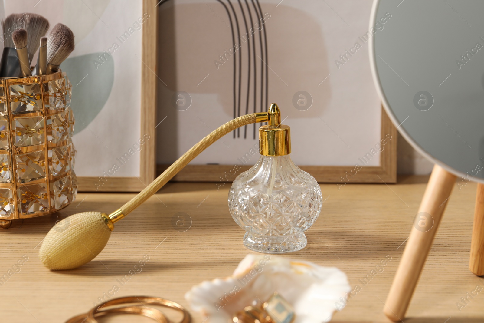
1. how long is the thing, the crystal perfume bottle located at [275, 194]
About 4.0 inches
2. Which spans more at its longest, the gold bottle cap located at [274, 135] or the gold braided hose located at [103, 225]?
The gold braided hose
3. Determine the length of the cut glass bottle base located at [275, 243].
About 1.7 inches
4. How wide is the crystal perfume bottle located at [275, 194], for grasping purposes?
About 2.5 inches
5. Compared to 0.3 inches, is the makeup brush located at [58, 46] wider? Reply YES or NO.
YES
6. How wide does the hand have to open to take the gold bottle cap located at [274, 135]?
About 0.8 inches
